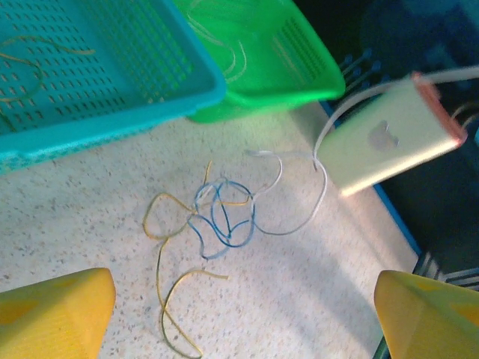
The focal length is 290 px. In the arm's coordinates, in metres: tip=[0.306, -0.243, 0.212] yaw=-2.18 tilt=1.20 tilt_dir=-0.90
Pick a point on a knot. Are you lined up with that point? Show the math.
Knot: pixel (221, 213)
Spot straight below the gripper: (90, 343)
Offset right in the image ≈ 0.107 m
Offset up in the image ≈ 0.150 m
Image right, in the arm's axes = (cos(yaw), sin(yaw)) = (cos(-2.18), sin(-2.18)) = (-0.572, -0.820)
Image up, in the arm's axes = (-sin(yaw), cos(yaw)) = (0.820, -0.572)
Move = offset right × image right + offset up × image up = 0.107 × (-0.572, -0.820) + 0.150 × (0.820, -0.572) = (0.062, -0.174) m
Target = tip + move = (0.306, -0.243) + (0.062, -0.174) = (0.368, -0.417) m
Length of the move = √(0.062² + (-0.174)²) = 0.185 m
Lined up (within 0.02 m)? 0.185 ≥ 0.02, so no
